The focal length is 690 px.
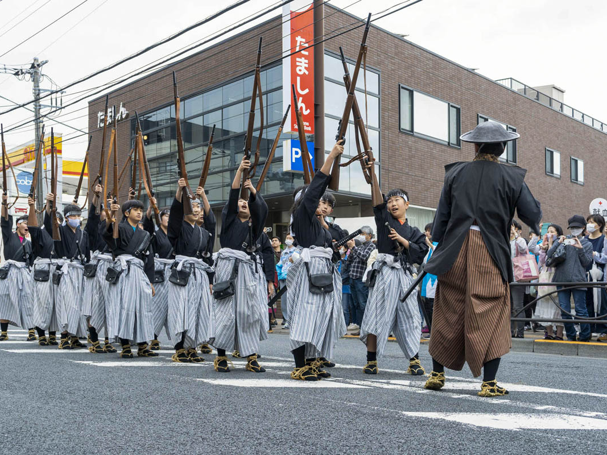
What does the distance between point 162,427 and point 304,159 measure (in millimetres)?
3859

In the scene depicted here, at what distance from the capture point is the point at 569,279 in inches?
399

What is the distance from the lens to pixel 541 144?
2743 centimetres

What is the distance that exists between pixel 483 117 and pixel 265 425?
2163 centimetres

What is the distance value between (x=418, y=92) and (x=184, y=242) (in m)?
14.9

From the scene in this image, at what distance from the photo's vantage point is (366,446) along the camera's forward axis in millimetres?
3469

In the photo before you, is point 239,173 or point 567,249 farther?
point 567,249

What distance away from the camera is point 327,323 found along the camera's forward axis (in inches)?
245

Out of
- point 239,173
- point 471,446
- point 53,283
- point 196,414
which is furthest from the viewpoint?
point 53,283

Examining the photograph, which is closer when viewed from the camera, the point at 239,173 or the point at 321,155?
the point at 239,173

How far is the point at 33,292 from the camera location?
427 inches

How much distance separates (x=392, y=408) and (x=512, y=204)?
5.80 ft

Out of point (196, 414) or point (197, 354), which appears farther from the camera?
point (197, 354)

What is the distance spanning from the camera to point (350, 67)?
18.8 m

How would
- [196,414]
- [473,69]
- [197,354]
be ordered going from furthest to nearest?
[473,69], [197,354], [196,414]

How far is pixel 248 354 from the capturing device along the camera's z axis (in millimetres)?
6605

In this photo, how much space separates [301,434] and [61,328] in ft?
23.3

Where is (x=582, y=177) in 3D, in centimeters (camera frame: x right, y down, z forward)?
(1238, -224, 3093)

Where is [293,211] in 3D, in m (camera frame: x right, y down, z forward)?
(-0.09, -0.15, 6.47)

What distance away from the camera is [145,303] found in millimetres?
8306

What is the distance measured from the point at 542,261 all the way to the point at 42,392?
27.9 feet

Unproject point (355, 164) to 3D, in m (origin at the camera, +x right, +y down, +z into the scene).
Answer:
(1.43, -1.74, 19.21)

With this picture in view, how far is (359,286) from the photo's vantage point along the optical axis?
40.5 feet
